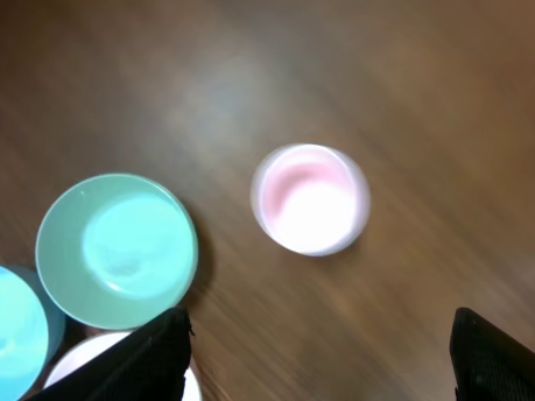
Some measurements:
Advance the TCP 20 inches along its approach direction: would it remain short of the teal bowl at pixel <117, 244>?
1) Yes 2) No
2) No
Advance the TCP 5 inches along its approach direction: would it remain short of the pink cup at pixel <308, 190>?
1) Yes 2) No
1) Yes
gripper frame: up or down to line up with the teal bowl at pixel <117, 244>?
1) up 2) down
2) down
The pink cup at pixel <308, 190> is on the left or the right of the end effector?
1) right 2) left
2) left
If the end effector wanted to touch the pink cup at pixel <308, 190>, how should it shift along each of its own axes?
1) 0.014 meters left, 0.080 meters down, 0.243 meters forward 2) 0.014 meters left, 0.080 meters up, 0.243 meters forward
1) 0.014 meters left, 0.080 meters down, 0.243 meters forward
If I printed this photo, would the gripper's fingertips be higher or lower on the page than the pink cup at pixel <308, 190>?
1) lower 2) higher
1) lower
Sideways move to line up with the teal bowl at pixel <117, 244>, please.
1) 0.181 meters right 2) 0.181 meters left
2) 0.181 meters left
